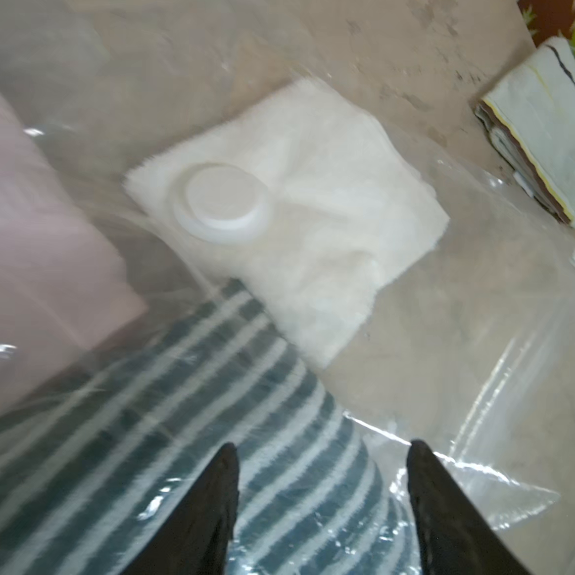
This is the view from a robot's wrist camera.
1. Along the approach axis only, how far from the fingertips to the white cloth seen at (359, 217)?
around 15.9 cm
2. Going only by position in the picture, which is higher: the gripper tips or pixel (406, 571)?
the gripper tips
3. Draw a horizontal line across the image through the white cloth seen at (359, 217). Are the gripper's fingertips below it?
yes
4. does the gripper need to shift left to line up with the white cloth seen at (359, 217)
no
